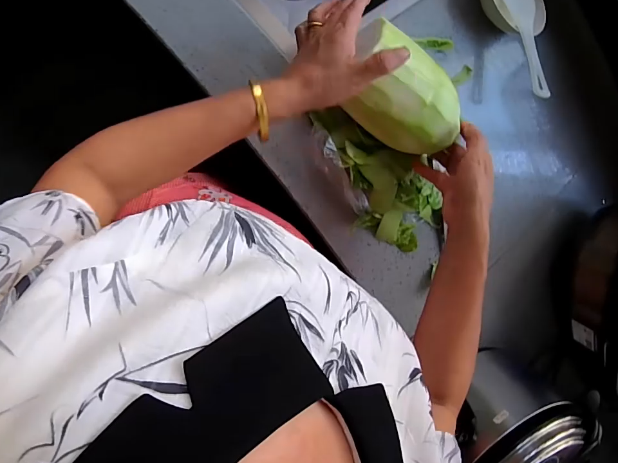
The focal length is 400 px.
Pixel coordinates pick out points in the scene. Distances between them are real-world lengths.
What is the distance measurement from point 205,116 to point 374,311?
202 mm

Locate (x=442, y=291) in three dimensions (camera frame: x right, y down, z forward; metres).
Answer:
(0.142, 0.061, 0.401)

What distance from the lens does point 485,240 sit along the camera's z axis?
0.38 meters

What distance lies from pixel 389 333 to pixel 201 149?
21.2 cm

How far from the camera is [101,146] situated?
277 mm

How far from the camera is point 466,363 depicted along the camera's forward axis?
0.39 metres

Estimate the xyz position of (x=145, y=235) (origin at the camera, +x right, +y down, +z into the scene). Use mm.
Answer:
(-90, 2, 206)

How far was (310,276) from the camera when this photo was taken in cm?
24.5

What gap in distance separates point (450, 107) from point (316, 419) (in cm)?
34.9

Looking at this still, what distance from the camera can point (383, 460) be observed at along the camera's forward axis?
0.21m

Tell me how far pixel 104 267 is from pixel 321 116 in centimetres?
36.6

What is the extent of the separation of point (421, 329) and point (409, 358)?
0.426 feet

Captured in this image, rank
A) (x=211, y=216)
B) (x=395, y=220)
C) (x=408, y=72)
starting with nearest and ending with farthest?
1. (x=211, y=216)
2. (x=408, y=72)
3. (x=395, y=220)

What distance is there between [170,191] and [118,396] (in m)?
0.33

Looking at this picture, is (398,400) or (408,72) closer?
(398,400)

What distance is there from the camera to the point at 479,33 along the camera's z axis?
51.3 centimetres

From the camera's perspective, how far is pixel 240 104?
0.32 m

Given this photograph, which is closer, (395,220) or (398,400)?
(398,400)

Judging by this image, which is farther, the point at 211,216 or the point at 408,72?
the point at 408,72

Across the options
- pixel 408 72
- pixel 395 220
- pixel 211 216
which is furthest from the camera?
pixel 395 220

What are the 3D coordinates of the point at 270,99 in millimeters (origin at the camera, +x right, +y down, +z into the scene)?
(-30, -113, 325)

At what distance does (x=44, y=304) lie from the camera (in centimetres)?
13.8

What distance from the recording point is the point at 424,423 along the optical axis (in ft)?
0.82
